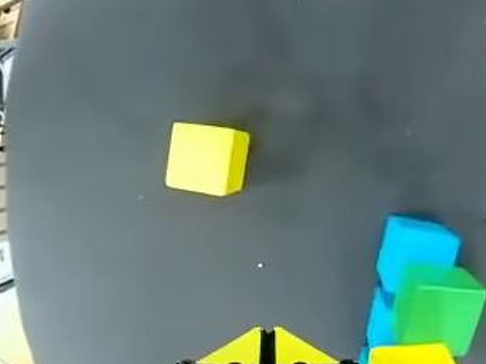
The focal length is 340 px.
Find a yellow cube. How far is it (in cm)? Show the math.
Location: (208, 156)
Opposite edges: (203, 193), (211, 125)
Size in the image = √((211 - 203)² + (193 - 125)²) = 68 px
True size ≈ 3.1 cm
Distance = focal length · true size / size in the image = 340 · 3.1 / 68 = 15.5 cm
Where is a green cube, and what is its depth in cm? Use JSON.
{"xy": [440, 301], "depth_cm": 11.0}
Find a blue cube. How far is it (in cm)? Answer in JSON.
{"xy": [413, 240], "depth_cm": 13.7}
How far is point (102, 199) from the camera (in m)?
0.194
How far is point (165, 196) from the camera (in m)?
0.186
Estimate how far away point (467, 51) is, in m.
0.144
